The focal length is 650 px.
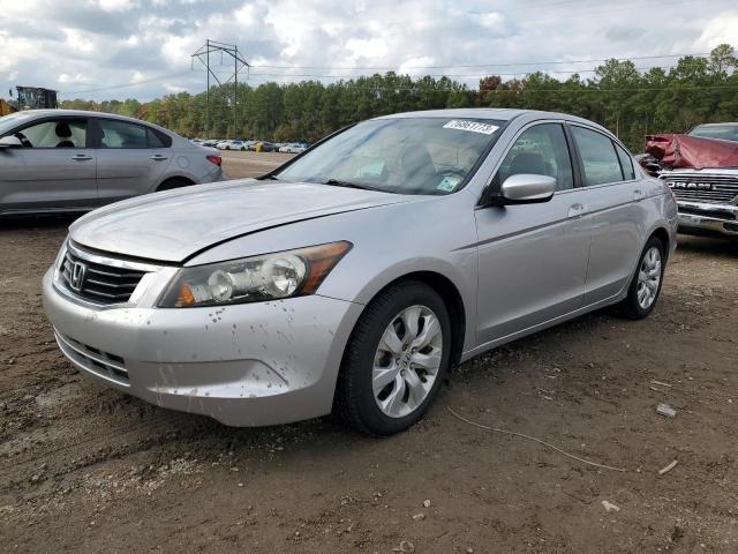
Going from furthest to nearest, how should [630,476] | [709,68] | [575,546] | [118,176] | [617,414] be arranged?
[709,68] → [118,176] → [617,414] → [630,476] → [575,546]

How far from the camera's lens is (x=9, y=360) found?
12.5 feet

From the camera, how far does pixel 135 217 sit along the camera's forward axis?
309 centimetres

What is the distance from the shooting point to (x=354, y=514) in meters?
2.47

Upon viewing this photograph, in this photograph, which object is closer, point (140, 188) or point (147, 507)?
point (147, 507)

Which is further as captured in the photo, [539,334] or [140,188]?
[140,188]

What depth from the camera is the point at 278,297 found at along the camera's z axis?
259 cm

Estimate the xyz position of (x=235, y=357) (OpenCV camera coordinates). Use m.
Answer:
(-0.52, 0.31, 2.54)

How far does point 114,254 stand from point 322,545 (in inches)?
58.2

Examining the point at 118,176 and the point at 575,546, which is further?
the point at 118,176

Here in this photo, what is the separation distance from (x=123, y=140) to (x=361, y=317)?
6.65m

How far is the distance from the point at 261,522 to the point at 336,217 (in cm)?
130

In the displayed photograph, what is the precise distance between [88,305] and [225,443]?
33.9 inches

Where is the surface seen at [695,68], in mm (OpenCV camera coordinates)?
(39140, -24920, 77438)

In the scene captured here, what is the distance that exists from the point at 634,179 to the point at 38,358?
172 inches

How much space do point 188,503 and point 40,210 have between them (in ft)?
21.0

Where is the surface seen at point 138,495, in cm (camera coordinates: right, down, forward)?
(-90, 86, 254)

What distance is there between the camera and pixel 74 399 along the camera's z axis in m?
3.34

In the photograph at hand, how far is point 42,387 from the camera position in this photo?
347 centimetres

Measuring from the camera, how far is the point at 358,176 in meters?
3.78

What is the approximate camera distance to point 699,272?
747 cm

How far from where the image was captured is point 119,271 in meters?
2.71

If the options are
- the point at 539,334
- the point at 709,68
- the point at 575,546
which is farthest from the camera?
the point at 709,68
